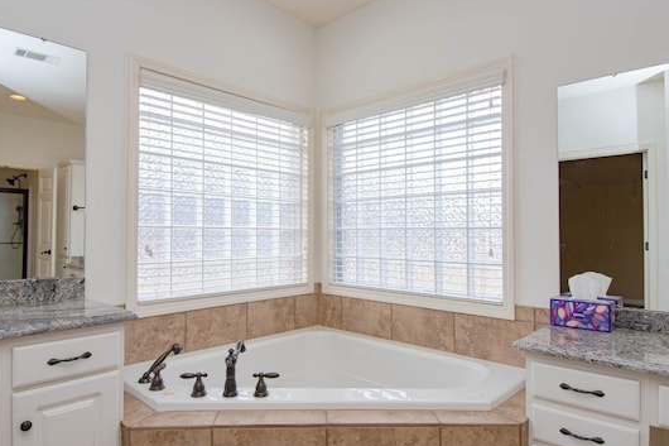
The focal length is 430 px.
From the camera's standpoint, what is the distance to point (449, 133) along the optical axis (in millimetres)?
2549

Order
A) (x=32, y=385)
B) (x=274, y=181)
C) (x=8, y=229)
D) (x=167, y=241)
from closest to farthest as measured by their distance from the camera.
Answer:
(x=32, y=385), (x=8, y=229), (x=167, y=241), (x=274, y=181)

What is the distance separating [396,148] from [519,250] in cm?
98

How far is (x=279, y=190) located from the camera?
2.98 m

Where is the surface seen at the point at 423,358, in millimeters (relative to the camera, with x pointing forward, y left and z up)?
(2488, -504, -771)

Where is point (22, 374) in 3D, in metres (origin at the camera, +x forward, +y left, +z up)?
(1.40, 1.05, -0.51)

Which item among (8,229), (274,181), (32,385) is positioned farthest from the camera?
(274,181)

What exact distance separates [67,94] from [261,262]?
1.45m

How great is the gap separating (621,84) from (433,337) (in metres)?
1.59

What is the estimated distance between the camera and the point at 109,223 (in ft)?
6.93

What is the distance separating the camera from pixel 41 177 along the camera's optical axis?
1.93 meters

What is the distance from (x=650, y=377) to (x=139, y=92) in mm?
2507

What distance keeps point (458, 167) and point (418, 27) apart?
36.0 inches

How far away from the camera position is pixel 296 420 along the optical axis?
66.2 inches

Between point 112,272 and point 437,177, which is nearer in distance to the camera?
point 112,272

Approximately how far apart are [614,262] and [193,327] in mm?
2164

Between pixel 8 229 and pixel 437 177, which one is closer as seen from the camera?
pixel 8 229

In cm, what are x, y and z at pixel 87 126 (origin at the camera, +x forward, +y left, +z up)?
(205, 120, 47)

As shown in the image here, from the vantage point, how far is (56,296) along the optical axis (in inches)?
77.2

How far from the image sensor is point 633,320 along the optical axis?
6.48 feet

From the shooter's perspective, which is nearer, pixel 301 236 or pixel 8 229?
pixel 8 229

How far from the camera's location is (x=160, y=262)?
232 cm

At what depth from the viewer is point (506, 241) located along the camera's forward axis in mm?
2308
